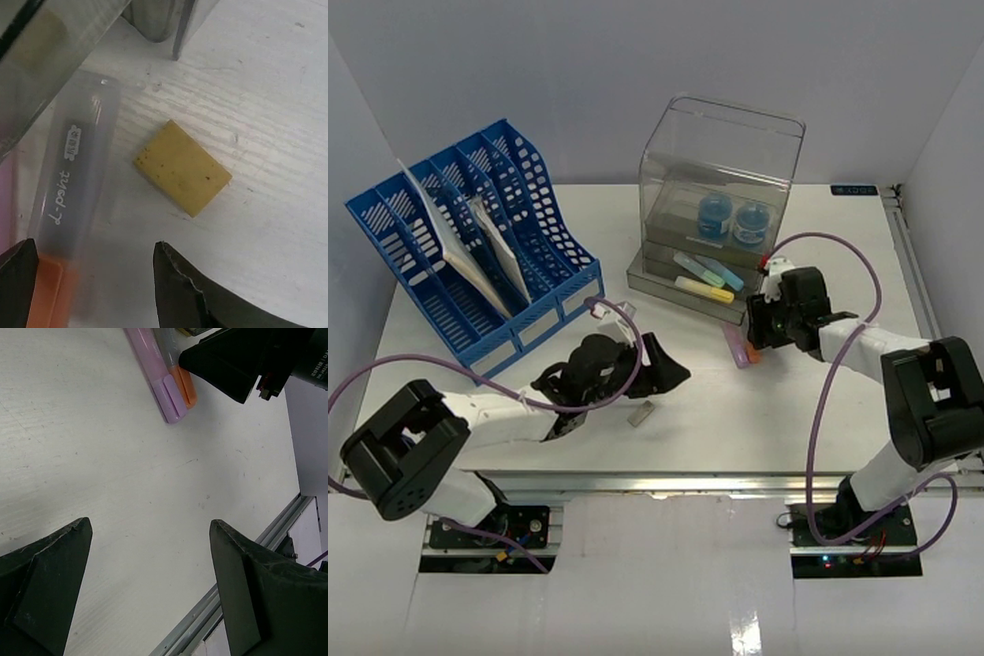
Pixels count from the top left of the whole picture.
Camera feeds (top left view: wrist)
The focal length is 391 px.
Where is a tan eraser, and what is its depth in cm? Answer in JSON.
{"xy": [184, 168], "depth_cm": 14.6}
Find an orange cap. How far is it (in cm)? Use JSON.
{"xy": [53, 297], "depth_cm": 15.4}
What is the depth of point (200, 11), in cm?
14.0
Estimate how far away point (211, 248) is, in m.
0.162
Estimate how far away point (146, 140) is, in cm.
15.8
